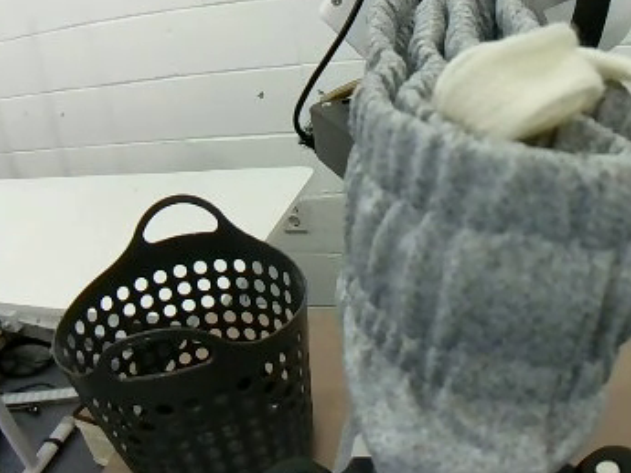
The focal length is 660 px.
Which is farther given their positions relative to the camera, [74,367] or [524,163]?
[74,367]

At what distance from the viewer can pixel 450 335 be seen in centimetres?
8.6

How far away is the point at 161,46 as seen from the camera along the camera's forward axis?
1.81 meters

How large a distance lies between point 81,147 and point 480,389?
207.5cm

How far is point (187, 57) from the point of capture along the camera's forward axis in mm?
1805

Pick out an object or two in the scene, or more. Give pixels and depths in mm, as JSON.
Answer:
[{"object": "white drawstring", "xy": [551, 79], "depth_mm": 84}]

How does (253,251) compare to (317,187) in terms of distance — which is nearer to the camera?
(253,251)

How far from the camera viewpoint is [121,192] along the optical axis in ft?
4.72

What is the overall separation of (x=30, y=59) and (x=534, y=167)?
2124mm

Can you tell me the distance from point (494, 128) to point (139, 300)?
2.128 feet

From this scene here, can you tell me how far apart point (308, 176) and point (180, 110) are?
641 millimetres

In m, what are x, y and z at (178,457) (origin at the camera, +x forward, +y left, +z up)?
(0.541, 0.119, -0.190)

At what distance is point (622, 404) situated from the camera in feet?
2.12

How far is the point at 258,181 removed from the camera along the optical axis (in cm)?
141.0

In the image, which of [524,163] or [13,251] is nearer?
[524,163]

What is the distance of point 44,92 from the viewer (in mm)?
1944

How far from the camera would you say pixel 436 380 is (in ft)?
0.29

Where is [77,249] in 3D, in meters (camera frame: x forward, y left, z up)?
(1.208, 0.453, -0.031)
